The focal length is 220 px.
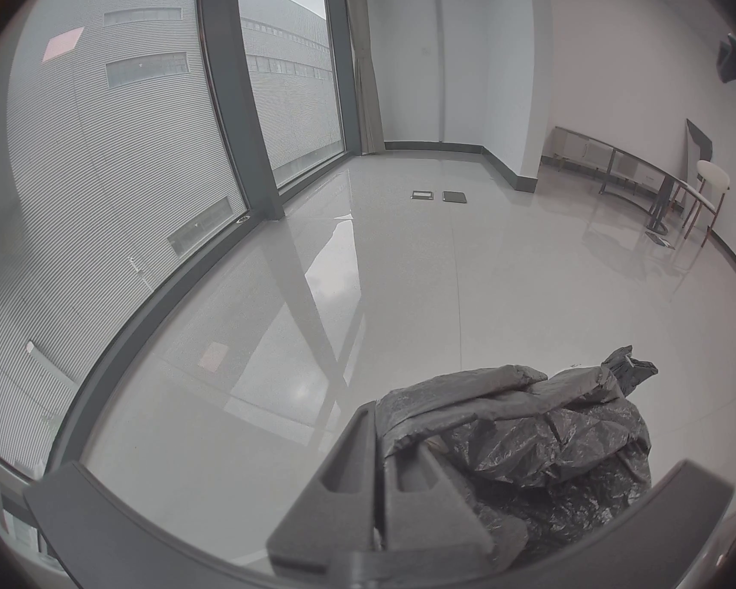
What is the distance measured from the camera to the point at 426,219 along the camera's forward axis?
0.900 m

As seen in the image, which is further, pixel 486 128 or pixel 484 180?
pixel 486 128

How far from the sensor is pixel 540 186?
1213 mm

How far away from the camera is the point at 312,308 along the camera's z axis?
1.924 ft

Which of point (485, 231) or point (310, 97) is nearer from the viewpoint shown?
point (485, 231)

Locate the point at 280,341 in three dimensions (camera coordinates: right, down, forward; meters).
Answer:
(-0.212, 0.116, 0.518)

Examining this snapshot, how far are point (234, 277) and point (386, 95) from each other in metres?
2.373

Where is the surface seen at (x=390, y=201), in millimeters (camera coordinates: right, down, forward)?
(111, -468, 1069)

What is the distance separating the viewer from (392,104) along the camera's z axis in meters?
1.877

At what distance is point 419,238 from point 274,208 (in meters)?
0.700

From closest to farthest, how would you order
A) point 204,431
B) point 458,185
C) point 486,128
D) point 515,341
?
point 204,431 → point 515,341 → point 458,185 → point 486,128

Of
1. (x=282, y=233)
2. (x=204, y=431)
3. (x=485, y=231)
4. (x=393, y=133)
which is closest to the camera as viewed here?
(x=204, y=431)

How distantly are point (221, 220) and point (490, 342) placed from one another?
1.109 meters

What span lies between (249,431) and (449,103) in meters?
2.828

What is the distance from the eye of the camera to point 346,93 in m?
1.650

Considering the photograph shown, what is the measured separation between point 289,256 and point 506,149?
1.669m

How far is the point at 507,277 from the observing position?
60.7cm

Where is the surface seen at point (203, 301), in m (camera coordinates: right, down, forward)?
(-0.547, 0.026, 0.641)

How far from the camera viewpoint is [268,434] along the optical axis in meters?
0.364

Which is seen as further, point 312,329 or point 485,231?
point 485,231

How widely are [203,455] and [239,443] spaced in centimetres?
9.1

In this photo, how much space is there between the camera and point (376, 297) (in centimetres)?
59.9

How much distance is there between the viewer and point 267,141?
3.311 feet
